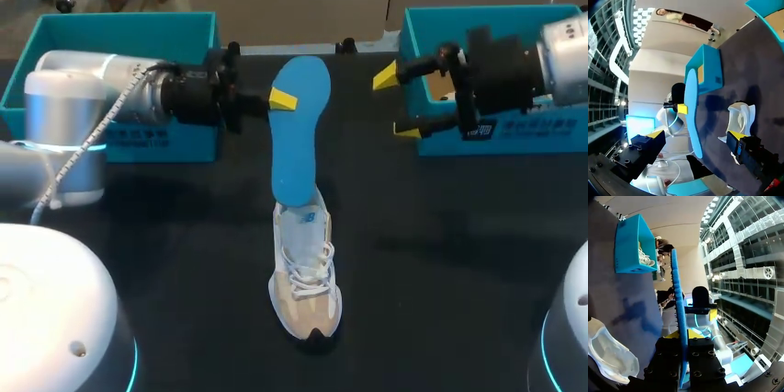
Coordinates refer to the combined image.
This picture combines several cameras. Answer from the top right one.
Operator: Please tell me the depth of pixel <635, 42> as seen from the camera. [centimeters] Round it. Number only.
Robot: 436
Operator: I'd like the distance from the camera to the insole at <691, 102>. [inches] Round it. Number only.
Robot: 8
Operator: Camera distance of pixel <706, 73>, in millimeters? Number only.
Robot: 465
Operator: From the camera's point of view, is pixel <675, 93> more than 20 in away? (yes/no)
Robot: no
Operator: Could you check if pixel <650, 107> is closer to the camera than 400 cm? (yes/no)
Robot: yes
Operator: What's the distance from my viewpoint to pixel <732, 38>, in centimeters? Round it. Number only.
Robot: 41
